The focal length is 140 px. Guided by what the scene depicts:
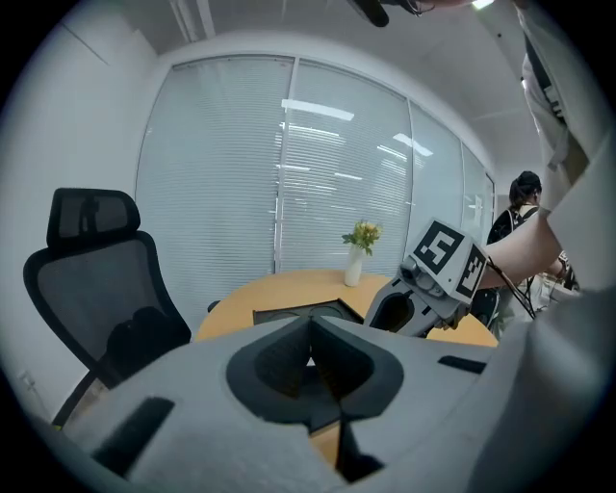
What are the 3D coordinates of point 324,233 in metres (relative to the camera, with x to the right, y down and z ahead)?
(0.110, -0.091, 0.972)

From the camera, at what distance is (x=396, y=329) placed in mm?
158

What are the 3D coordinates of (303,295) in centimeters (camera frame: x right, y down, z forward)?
(-2.0, 19.1, 55.8)

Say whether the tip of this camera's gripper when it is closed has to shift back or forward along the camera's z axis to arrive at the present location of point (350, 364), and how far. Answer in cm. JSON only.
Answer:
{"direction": "back", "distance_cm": 4.8}

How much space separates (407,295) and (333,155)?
97.4 centimetres

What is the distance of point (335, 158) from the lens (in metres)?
0.88

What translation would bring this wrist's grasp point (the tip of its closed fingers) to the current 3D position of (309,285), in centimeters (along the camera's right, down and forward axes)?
(-0.4, 12.4, 54.1)

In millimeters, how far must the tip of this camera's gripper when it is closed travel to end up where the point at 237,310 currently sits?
414

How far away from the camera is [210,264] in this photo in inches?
33.08

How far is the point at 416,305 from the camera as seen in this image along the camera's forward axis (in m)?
0.15

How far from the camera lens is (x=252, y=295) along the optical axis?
1.712ft

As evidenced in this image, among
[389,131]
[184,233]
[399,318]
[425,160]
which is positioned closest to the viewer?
[399,318]

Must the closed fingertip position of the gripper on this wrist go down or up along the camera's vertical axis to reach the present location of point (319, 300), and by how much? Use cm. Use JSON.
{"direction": "down", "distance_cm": 14.9}

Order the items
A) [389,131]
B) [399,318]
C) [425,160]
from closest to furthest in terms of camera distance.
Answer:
[399,318] → [389,131] → [425,160]

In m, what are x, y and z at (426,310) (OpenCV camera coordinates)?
(0.145, 0.078, 0.141)

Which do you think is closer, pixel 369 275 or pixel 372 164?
pixel 369 275

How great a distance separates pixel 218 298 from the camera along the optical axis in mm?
897

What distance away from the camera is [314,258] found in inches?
39.10

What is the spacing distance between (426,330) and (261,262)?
35.65 inches

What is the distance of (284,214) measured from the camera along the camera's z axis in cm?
89.1

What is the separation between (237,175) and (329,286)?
82.1 cm

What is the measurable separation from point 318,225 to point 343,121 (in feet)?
2.56

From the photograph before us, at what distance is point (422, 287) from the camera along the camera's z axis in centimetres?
15.5

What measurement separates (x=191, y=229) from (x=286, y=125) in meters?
0.90

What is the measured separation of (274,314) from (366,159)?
1115 millimetres

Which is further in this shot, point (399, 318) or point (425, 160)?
point (425, 160)

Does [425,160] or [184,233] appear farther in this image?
[425,160]
